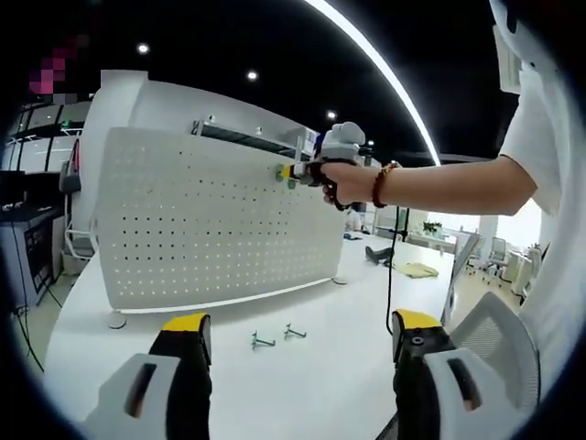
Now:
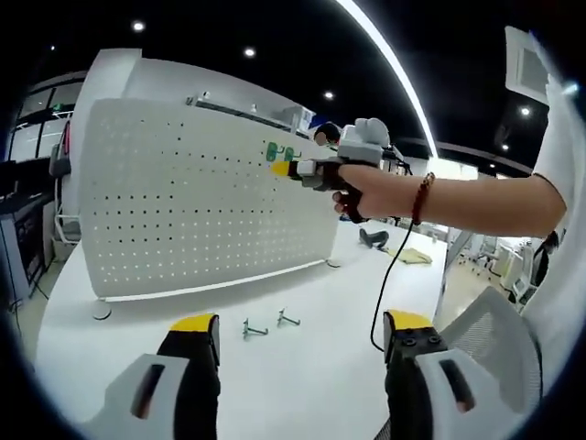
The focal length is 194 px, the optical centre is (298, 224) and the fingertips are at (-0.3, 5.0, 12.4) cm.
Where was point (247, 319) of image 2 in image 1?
[255, 332]
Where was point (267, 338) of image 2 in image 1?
[274, 349]
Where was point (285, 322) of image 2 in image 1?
[291, 335]
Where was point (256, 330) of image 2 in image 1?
[264, 341]
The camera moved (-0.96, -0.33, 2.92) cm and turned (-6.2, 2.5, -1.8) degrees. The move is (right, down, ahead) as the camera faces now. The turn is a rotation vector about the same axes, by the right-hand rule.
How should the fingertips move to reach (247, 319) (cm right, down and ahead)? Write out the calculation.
Match in image 1: (255, 332)
Lens distortion: too large to triangulate
Estimated depth ≈ 30.3 cm
Right of the camera ≈ -8.9 cm
Down from the camera ≈ 16.7 cm
From the fingertips = (right, down, depth) - fingertips = (-8.9, 16.7, 30.3) - (-0.3, 5.0, 12.4) = (-8.6, 11.7, 17.9) cm
Is that point where the fingertips would close? no
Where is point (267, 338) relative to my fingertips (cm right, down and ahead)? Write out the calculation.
Match in image 1: (274, 349)
Lens distortion: too large to triangulate
Estimated depth ≈ 28.8 cm
Right of the camera ≈ -5.2 cm
Down from the camera ≈ 19.5 cm
From the fingertips = (right, down, depth) - fingertips = (-5.2, 19.5, 28.8) - (-0.3, 5.0, 12.4) = (-4.9, 14.5, 16.4) cm
Is that point where the fingertips would close? no
